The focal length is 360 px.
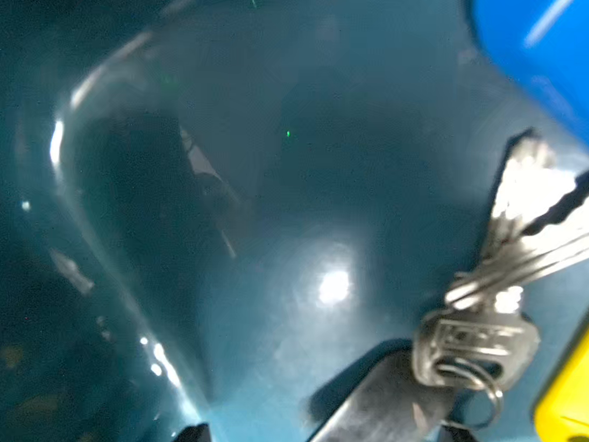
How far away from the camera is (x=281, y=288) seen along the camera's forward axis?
8.4cm

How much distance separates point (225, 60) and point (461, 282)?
59mm

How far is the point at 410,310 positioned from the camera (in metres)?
0.08

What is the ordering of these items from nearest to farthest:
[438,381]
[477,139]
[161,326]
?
1. [477,139]
2. [438,381]
3. [161,326]

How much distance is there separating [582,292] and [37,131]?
0.365 feet

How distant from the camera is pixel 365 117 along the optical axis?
0.06 m

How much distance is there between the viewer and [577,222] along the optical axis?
0.190ft

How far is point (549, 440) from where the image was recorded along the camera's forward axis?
7.8cm

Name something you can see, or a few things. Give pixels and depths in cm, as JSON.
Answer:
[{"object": "grey tag", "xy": [364, 431], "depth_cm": 9.1}]

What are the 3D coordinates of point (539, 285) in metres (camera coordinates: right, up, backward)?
(0.048, -0.012, -0.065)

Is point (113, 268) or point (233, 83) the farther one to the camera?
point (113, 268)

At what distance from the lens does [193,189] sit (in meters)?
0.08

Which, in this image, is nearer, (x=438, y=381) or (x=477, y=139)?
(x=477, y=139)

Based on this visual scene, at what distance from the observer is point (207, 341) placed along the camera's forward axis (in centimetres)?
9.8

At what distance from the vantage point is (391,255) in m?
0.07

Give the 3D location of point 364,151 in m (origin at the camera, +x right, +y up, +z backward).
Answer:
(0.013, 0.012, -0.065)

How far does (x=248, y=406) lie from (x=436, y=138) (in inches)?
3.45

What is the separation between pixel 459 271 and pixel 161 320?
7.6 cm
